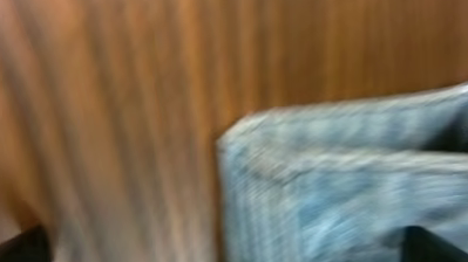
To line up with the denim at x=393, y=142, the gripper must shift right.
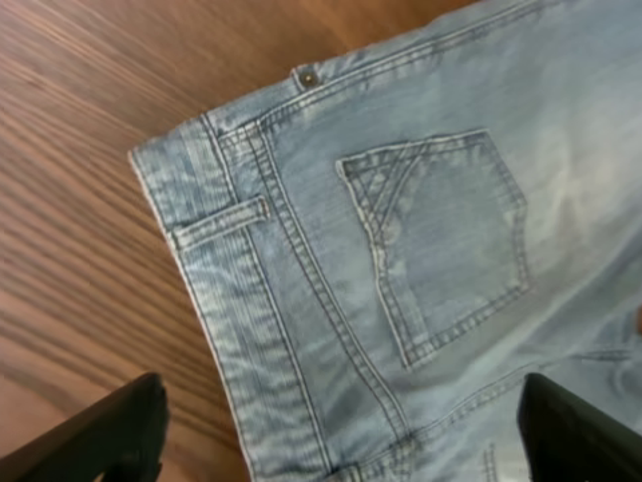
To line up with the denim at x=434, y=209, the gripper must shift right.
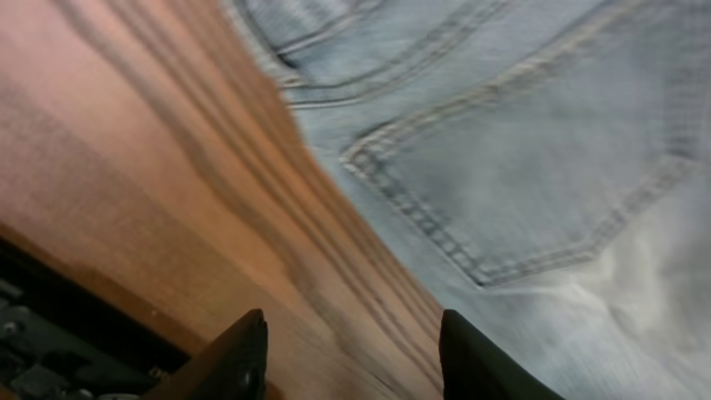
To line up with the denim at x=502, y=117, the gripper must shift right.
